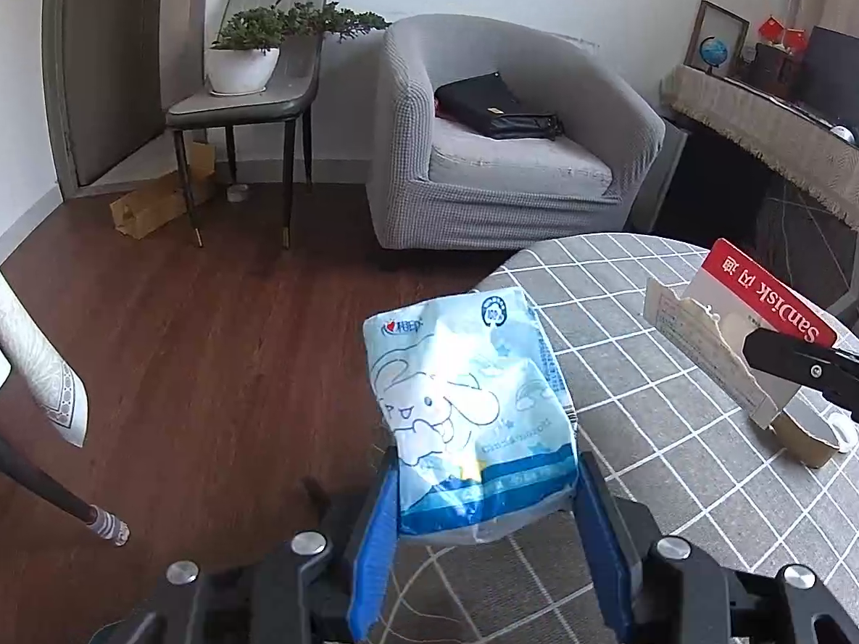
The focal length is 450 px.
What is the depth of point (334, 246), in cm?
122.2
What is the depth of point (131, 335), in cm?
83.5
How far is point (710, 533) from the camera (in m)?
0.19
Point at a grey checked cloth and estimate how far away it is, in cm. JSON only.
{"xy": [501, 621], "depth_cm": 14.4}
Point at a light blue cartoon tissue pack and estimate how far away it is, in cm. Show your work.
Pixel: (470, 389)
Edge pixels: (452, 296), (499, 537)
Apparent size = √((499 − 452)² + (537 − 296)²) = 246 px
Real size ≈ 7.3 cm
Depth = focal length × real size ÷ apparent size = 450 × 7.3 ÷ 246 = 13.4 cm
